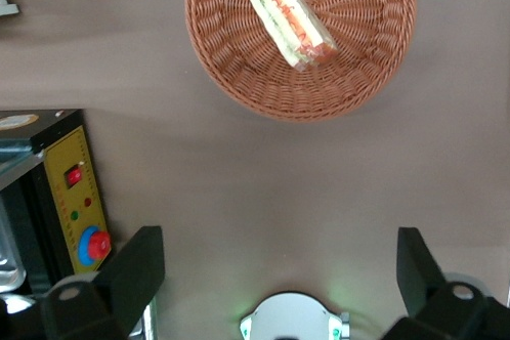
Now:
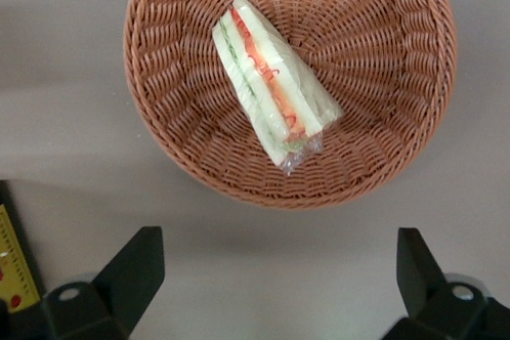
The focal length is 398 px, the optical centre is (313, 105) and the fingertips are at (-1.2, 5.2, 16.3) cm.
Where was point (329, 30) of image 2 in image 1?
out of view
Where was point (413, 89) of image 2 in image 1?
[387, 31]
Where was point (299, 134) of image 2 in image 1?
[308, 46]
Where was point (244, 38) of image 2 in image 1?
out of view
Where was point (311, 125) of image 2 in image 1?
[316, 39]
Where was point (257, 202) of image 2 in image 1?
[274, 115]
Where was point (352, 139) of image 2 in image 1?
[345, 72]
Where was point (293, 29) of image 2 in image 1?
out of view
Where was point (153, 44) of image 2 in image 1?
out of view
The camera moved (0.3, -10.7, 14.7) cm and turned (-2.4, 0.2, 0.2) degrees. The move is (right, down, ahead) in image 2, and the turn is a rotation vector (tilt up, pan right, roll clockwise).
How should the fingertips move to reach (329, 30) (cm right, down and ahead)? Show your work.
Match in image 1: out of view, so can't triangulate
Depth by eye ≈ 37.7 cm
Right of the camera = (x − centre x) × depth / focal length = (329 − 313) × 37.7 / 398 = 1.5 cm
Down from the camera = (y − centre y) × depth / focal length = (30 − 105) × 37.7 / 398 = -7.1 cm
From the fingertips = (right, down, depth) − fingertips = (1.5, -7.1, 37.7) − (-1.2, 5.2, 16.3) = (2.7, -12.3, 21.4) cm
Between the fingers? no
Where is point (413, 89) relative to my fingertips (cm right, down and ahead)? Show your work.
Match in image 1: (387, 31)
Lens distortion: small
Without the rotation = (387, 31) rotated by (2.4, -0.2, -0.2) degrees = (386, 13)
Shift in y = 13 − 89 = -76 px
Pixels from centre = 13 − 105 = -92 px
Depth = (focal length × move down − pixels from centre × move ahead) / shift = (398 × (-10.7) − (-92) × 14.7) / (-76) = (-4258.6 − (-1352.4)) / (-76) = -2906.2 / (-76) = 38.2 cm
Right of the camera = (x − centre x) × depth / focal length = (413 − 313) × 38.2 / 398 = 9.6 cm
Down from the camera = (y − centre y) × depth / focal length = (89 − 105) × 38.2 / 398 = -1.5 cm
From the fingertips = (right, down, depth) − fingertips = (9.6, -1.5, 38.2) − (-1.2, 5.2, 16.3) = (10.8, -6.7, 21.9) cm
Between the fingers? no
